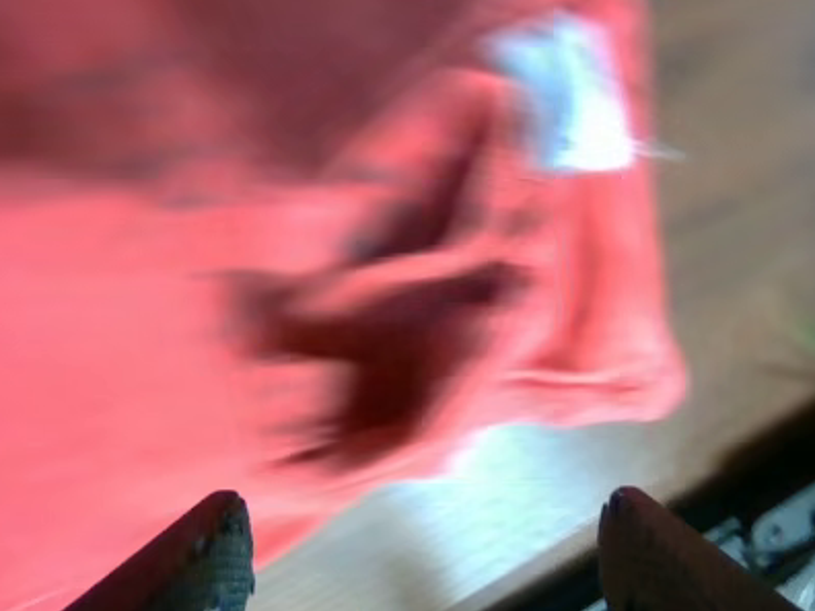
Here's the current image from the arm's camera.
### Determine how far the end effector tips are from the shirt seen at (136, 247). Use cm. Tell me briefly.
I estimate 13 centimeters.

